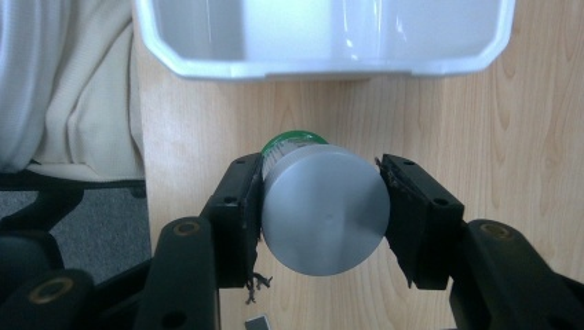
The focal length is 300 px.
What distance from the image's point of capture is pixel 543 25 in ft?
0.953

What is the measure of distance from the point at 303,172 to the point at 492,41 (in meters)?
0.135

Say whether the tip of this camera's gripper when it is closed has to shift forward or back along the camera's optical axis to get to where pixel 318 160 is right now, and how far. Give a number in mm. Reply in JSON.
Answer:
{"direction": "back", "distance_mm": 28}

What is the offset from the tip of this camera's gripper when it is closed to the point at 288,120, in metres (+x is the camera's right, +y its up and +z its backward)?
(-0.012, 0.047, -0.160)

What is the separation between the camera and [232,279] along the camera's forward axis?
0.254 feet

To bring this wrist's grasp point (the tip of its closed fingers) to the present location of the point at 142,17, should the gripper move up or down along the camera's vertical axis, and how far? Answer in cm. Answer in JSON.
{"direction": "up", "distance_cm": 7.0}

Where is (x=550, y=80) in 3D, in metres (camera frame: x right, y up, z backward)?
(0.262, 0.086, -0.301)

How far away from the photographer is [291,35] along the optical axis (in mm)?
260

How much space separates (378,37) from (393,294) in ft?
0.855

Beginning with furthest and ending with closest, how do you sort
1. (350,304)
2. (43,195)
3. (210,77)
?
(43,195) > (350,304) > (210,77)

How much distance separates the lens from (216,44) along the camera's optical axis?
9.97 inches

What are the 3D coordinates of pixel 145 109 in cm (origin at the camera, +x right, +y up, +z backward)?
(-12.5, 4.7, -25.4)

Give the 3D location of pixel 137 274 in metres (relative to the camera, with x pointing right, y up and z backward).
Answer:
(-0.034, -0.024, -0.066)

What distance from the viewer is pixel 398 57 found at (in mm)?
258

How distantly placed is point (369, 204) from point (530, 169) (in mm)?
324

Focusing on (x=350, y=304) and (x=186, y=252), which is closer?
(x=186, y=252)

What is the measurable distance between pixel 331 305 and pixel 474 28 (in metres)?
0.272

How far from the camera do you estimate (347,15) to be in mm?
264

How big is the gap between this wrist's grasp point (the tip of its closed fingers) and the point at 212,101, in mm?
179

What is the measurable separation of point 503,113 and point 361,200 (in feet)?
0.965

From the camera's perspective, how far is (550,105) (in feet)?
1.003

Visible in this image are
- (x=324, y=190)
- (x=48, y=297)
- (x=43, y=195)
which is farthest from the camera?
(x=43, y=195)

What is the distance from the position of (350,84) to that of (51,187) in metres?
0.420

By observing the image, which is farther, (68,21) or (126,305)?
(68,21)

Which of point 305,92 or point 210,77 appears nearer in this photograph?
point 210,77

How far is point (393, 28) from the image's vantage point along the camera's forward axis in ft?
0.874

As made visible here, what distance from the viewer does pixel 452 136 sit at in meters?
0.297
